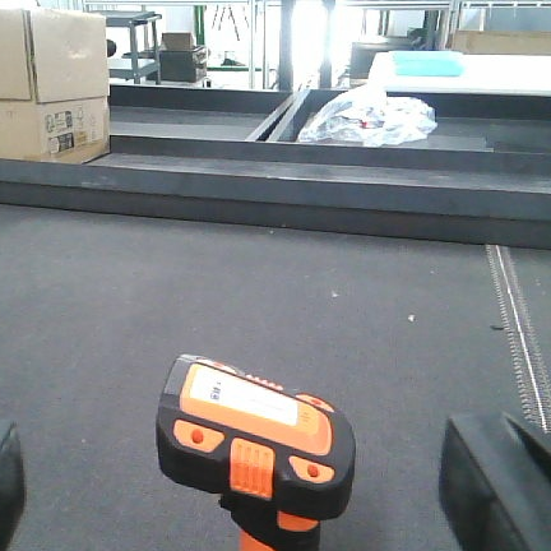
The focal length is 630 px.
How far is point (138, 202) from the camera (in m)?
0.988
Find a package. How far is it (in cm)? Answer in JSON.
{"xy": [367, 117], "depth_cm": 159.5}
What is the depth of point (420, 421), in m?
0.565
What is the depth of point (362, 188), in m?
0.879
